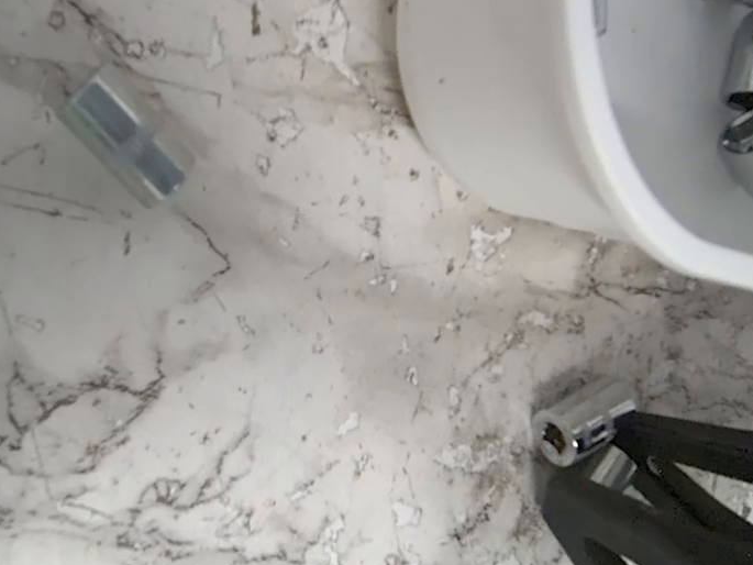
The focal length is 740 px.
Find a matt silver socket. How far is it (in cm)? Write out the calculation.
Location: (574, 429)
Endpoints: (537, 448), (635, 396)
Size in the image = sqrt((635 - 537)^2 + (448 - 396)^2) = 111 px
True size ≈ 3.0 cm
Distance = focal length * true size / size in the image = 740 * 3.0 / 111 = 20.0 cm
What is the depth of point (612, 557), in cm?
18.3
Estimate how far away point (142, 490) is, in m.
0.158
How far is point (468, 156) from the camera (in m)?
0.158
